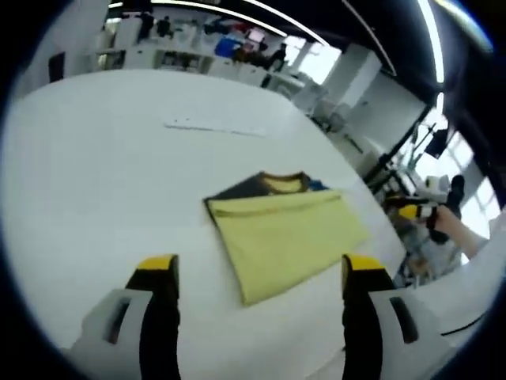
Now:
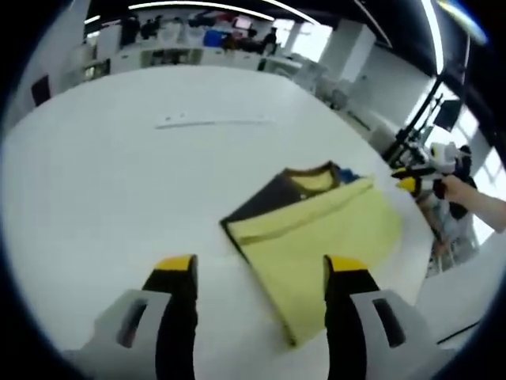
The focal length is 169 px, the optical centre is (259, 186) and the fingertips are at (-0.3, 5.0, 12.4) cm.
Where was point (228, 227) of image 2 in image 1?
[209, 203]
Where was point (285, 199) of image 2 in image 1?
[256, 192]
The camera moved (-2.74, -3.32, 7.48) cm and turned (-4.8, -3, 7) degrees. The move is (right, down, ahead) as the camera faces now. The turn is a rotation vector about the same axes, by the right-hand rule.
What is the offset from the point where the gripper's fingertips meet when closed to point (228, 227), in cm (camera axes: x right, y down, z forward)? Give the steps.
Same point in image 1: (209, 203)
Lens distortion: small
Corrected for the turn = (209, 203) rotated by (4.8, 3, -7) degrees = (220, 194)
Shift in y = 194 - 227 = -33 px
Pixels from centre = 194 - 186 = 8 px
Depth = (focal length * move down - pixels from centre * move ahead) / shift = (169 * (-3.32) - 8 * 7.48) / (-33) = (-561.08 - 59.84) / (-33) = -620.92 / (-33) = 18.8 cm
Right of the camera = (x - centre x) * depth / focal length = (228 - 259) * 18.8 / 169 = -3.4 cm
Down from the camera = (y - centre y) * depth / focal length = (227 - 186) * 18.8 / 169 = 4.6 cm
Offset = (right, down, depth) - fingertips = (-3.4, 4.6, 18.8) - (-0.3, 5.0, 12.4) = (-3.1, -0.4, 6.4) cm
Would the fingertips close on that exact spot? no
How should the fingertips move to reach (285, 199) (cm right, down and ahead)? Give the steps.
Same point in image 1: (256, 192)
Lens distortion: small
Corrected for the turn = (256, 192) rotated by (4.8, 3, -7) degrees = (265, 178)
Shift in y = 178 - 199 = -21 px
Pixels from centre = 178 - 186 = -8 px
Depth = (focal length * move down - pixels from centre * move ahead) / shift = (169 * (-3.32) - (-8) * 7.48) / (-21) = (-561.08 - (-59.84)) / (-21) = -501.24 / (-21) = 23.9 cm
Right of the camera = (x - centre x) * depth / focal length = (285 - 259) * 23.9 / 169 = 3.7 cm
Down from the camera = (y - centre y) * depth / focal length = (199 - 186) * 23.9 / 169 = 1.8 cm
Offset = (right, down, depth) - fingertips = (3.7, 1.8, 23.9) - (-0.3, 5.0, 12.4) = (4.0, -3.2, 11.5) cm
Would the fingertips close on that exact spot? no
